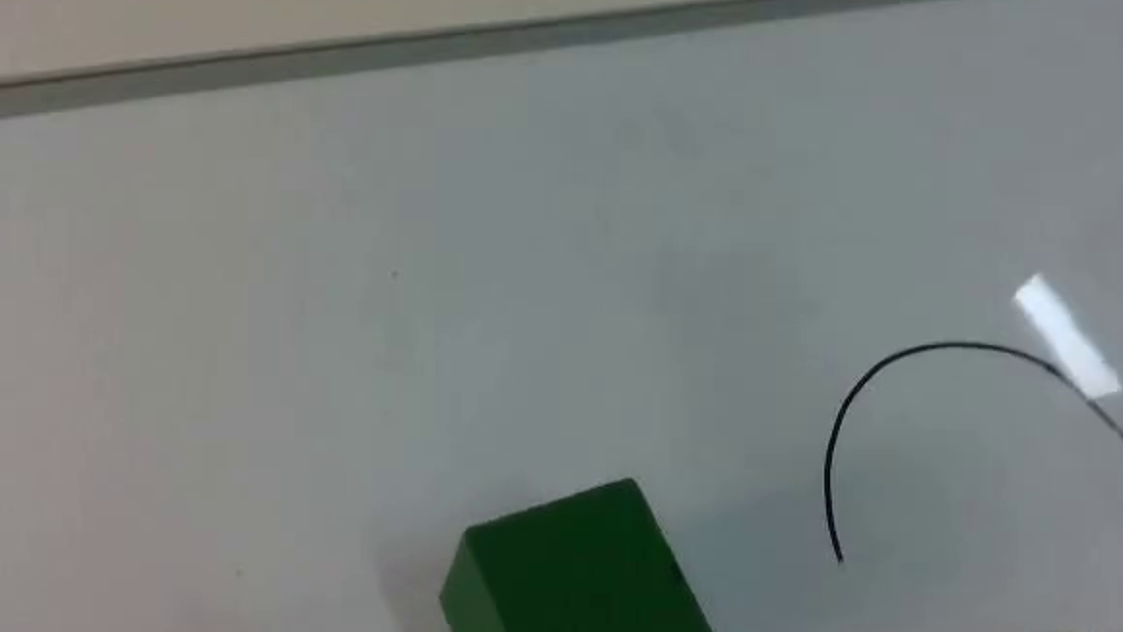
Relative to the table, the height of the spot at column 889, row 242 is 0.0 centimeters.
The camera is 31.7 centimeters above the table.
